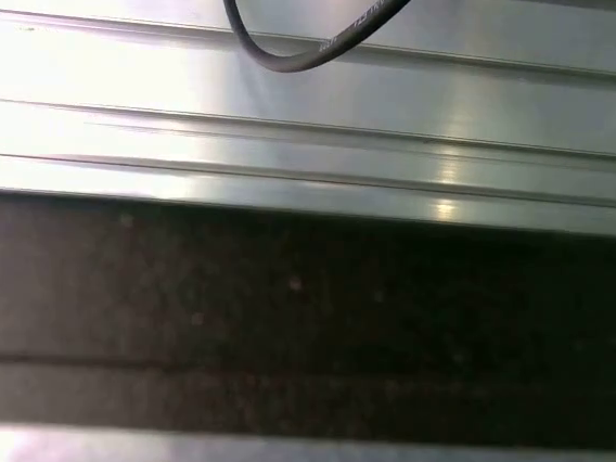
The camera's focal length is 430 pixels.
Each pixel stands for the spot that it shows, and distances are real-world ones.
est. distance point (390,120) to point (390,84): 2 cm
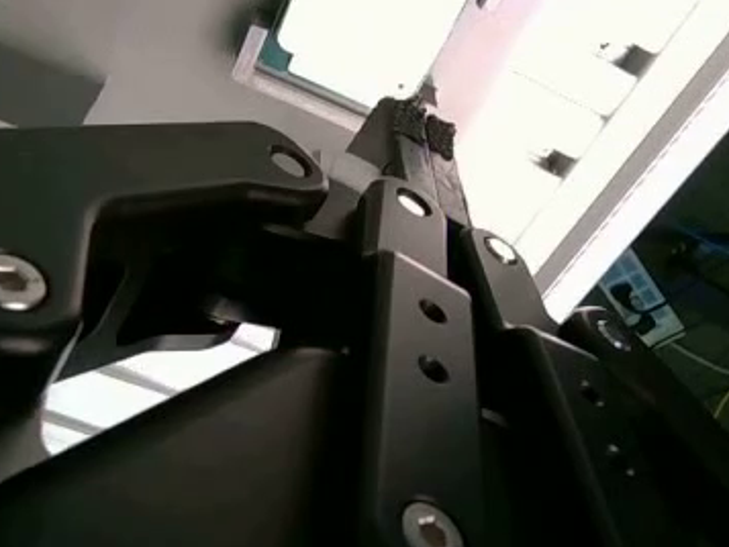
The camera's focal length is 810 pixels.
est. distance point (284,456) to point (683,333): 142 cm
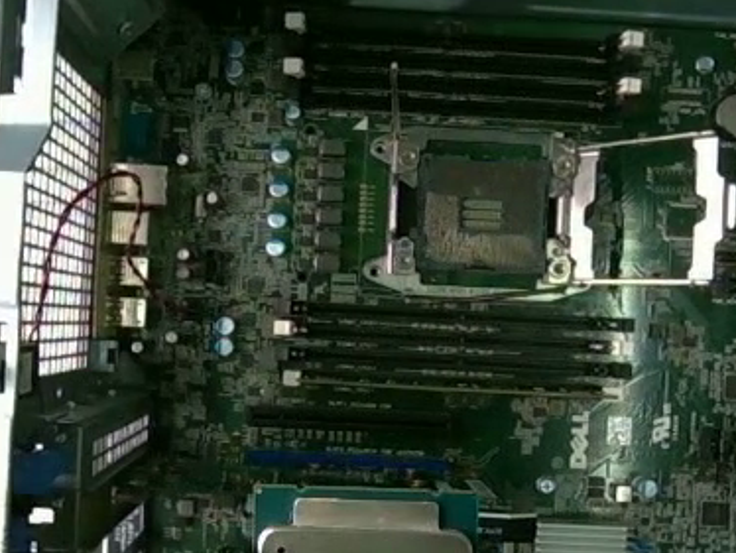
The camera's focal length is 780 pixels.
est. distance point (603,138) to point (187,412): 23 cm
